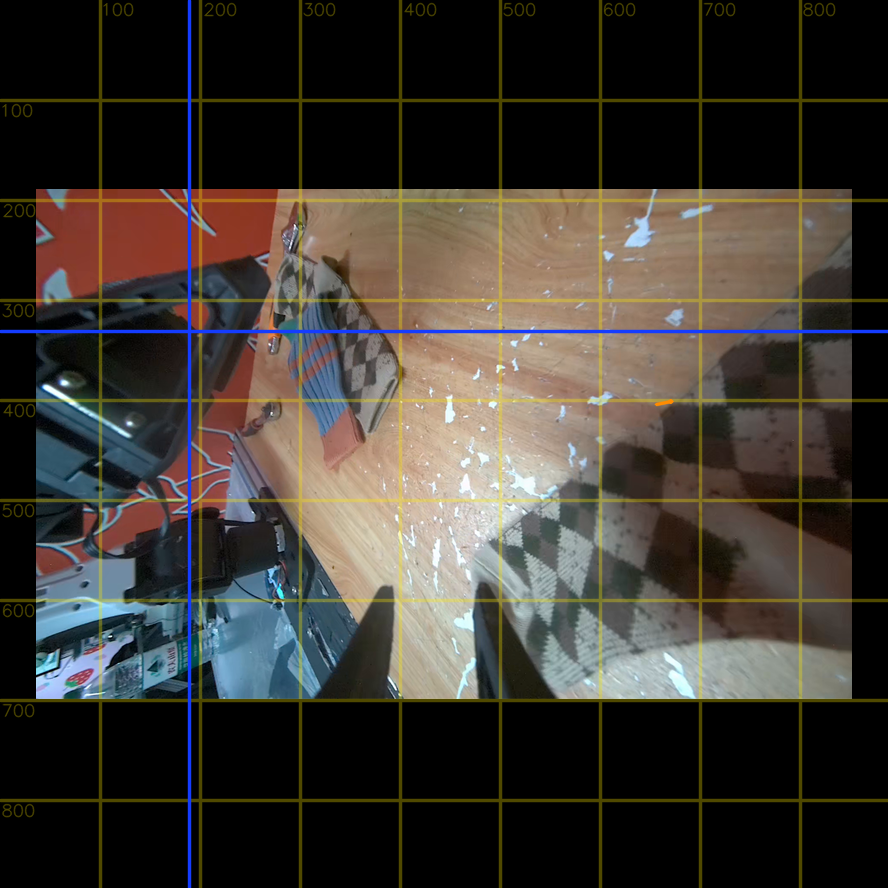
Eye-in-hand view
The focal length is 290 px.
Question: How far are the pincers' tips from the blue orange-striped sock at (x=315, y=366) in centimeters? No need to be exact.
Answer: 30cm

